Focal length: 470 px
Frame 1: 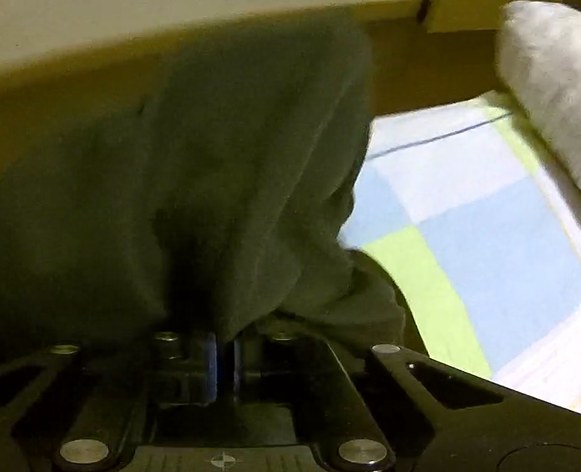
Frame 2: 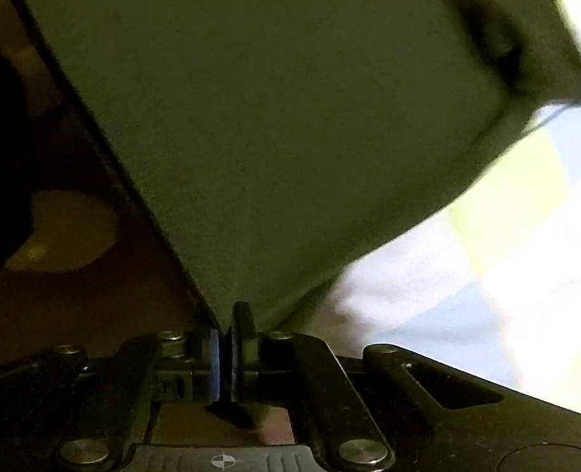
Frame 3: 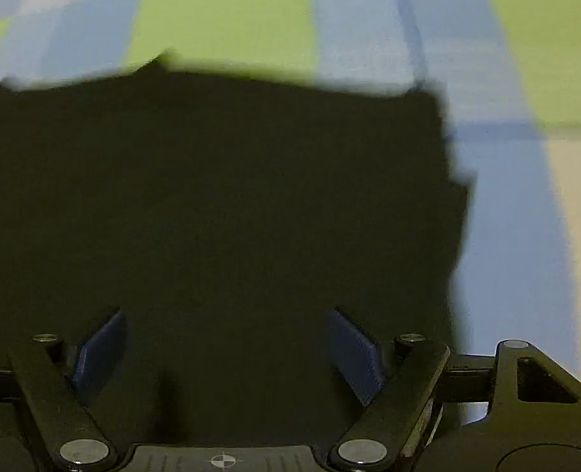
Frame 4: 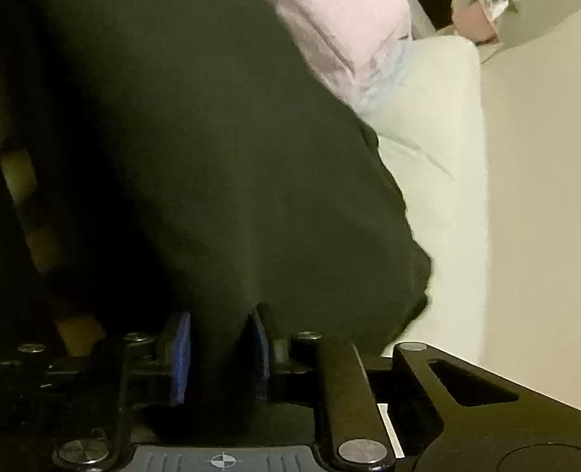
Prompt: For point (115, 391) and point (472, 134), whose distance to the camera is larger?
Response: point (472, 134)

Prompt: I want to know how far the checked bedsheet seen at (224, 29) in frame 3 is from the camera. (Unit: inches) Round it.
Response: about 13 inches

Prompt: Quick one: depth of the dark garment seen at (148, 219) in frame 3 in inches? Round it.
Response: about 11 inches

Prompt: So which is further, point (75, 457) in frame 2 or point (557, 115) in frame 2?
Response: point (557, 115) in frame 2

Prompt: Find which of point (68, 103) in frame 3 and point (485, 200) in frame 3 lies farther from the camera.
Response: point (68, 103) in frame 3

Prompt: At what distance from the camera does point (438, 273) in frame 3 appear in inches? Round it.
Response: about 10 inches

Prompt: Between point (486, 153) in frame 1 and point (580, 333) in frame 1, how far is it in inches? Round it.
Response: about 5 inches

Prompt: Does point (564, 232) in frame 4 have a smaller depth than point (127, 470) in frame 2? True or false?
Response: false

